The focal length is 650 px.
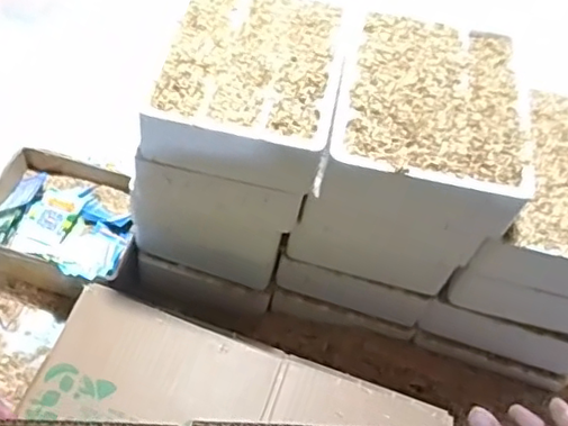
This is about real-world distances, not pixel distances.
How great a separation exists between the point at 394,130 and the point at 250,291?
0.325 meters

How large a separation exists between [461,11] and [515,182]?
61.5 centimetres

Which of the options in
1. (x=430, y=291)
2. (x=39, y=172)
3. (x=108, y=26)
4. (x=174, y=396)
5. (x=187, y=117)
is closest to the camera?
(x=187, y=117)

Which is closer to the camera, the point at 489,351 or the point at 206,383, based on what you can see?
the point at 206,383

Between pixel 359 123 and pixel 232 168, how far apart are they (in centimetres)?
13.1

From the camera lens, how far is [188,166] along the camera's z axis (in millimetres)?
659

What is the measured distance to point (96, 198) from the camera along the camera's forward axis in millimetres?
900

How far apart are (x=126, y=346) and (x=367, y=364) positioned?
301 millimetres

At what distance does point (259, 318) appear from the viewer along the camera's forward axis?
2.824 ft

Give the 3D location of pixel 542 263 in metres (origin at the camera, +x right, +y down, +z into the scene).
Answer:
(0.256, 0.050, 0.703)

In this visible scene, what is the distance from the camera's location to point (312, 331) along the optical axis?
2.792 feet

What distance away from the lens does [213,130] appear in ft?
2.004

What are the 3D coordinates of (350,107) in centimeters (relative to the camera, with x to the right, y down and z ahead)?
(6.3, -10.5, 65.5)

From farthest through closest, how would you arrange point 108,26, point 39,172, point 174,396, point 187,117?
point 108,26, point 39,172, point 174,396, point 187,117

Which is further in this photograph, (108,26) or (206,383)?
(108,26)

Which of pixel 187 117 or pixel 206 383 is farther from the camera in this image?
pixel 206 383

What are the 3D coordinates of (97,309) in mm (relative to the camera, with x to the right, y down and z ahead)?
(-216, 112, 730)

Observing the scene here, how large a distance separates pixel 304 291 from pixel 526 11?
632 mm

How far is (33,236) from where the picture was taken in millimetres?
818

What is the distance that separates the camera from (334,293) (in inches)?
32.29

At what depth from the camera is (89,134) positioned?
1025 mm

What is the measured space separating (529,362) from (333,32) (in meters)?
0.453

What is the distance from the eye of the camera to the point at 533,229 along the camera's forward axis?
68.3 cm
